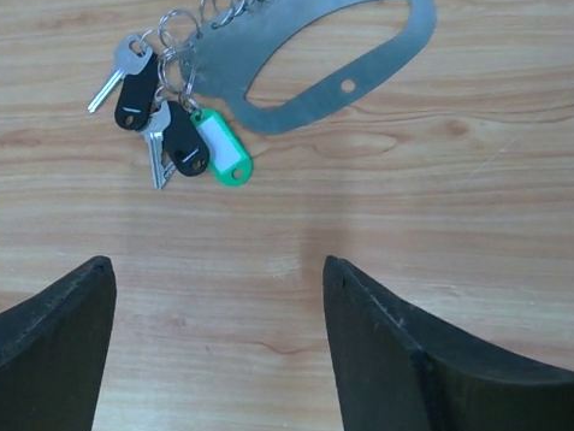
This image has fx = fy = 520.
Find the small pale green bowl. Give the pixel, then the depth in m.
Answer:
Not in the image.
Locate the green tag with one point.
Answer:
[229, 157]
